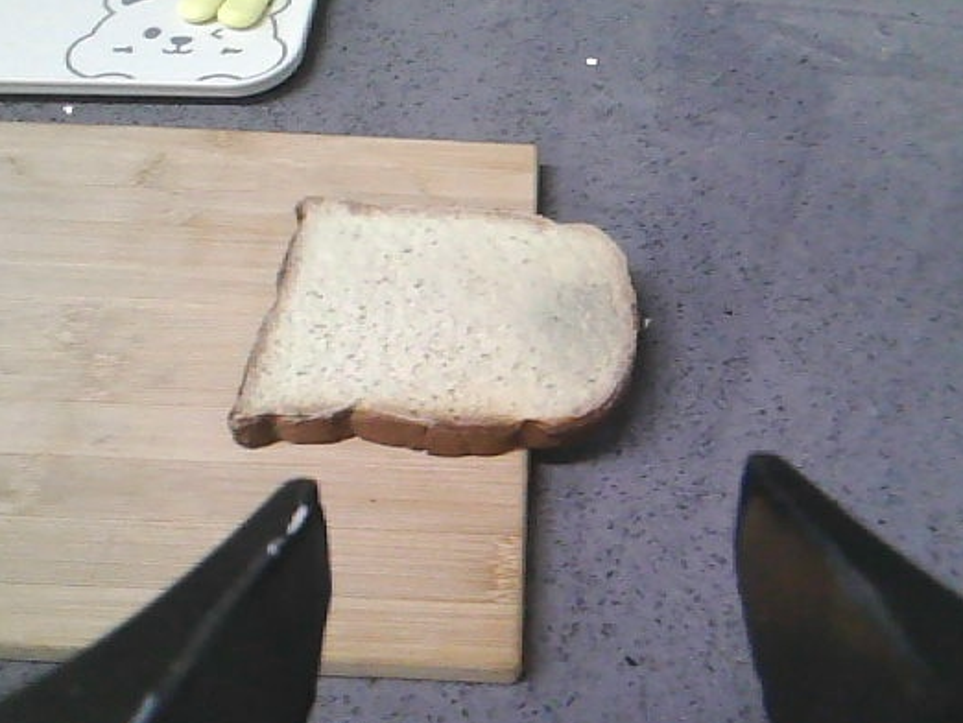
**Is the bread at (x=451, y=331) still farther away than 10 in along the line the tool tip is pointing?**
no

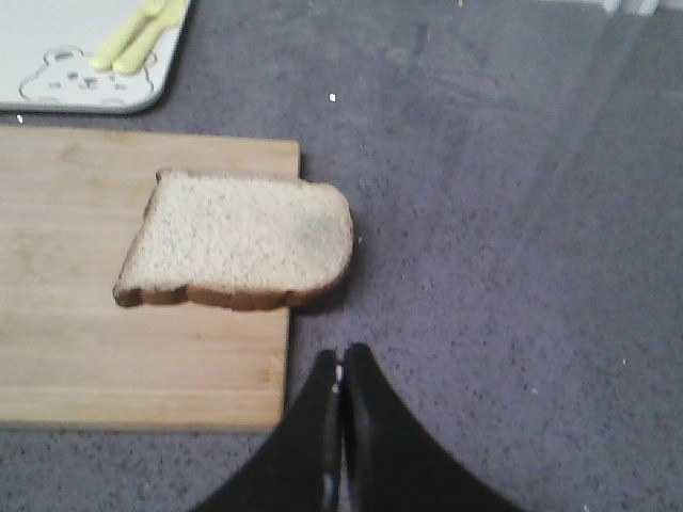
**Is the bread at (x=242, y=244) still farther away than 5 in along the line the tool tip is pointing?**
yes

